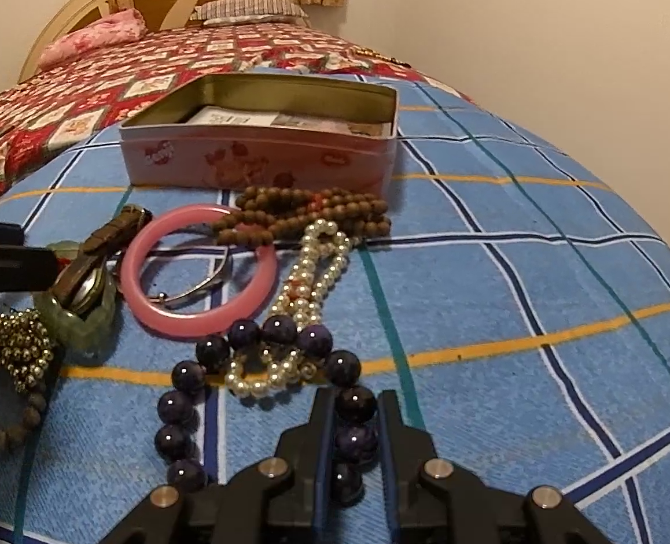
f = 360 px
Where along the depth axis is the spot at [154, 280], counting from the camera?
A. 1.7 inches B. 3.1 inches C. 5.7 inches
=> C
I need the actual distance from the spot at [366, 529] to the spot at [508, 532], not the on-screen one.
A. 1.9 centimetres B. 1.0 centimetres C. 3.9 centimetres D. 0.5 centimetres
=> C
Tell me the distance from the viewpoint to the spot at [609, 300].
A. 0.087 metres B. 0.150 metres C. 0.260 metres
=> B
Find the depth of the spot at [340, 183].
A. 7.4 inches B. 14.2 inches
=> A
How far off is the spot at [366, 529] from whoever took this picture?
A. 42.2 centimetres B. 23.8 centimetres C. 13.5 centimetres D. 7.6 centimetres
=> D
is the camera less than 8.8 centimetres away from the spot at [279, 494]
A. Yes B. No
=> A
